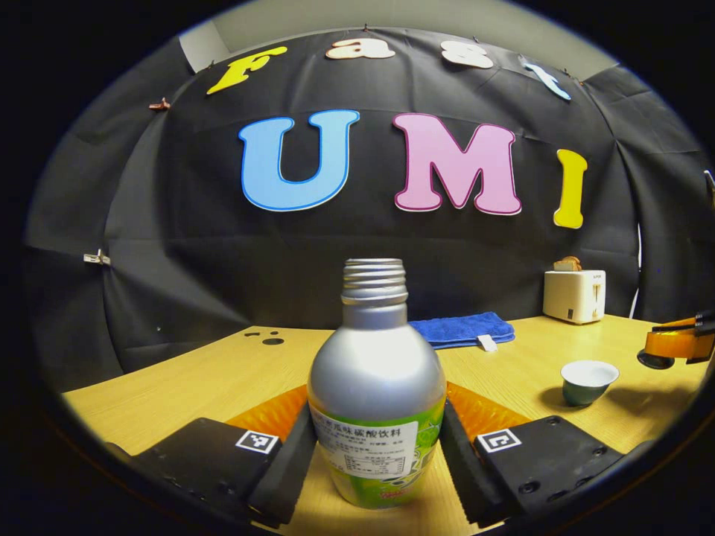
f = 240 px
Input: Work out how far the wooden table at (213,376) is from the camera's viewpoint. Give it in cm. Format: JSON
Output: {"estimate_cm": 31.5}
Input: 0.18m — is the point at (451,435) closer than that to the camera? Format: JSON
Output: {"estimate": true}
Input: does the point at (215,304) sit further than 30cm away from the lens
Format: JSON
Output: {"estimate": true}
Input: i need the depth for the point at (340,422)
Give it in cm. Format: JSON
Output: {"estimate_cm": 7.8}
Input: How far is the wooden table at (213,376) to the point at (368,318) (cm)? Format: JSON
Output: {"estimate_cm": 38.6}
